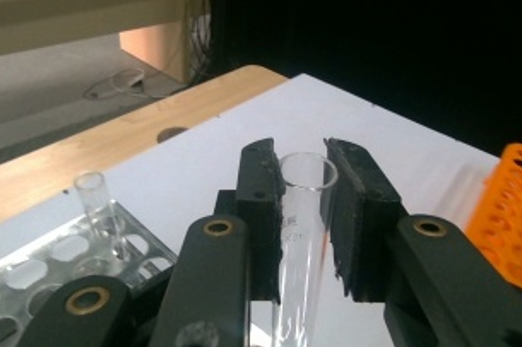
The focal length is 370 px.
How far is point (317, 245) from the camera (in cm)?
9.3
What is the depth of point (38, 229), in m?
0.30
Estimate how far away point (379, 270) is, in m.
0.08
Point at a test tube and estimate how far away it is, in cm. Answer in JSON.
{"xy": [91, 187], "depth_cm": 19.1}
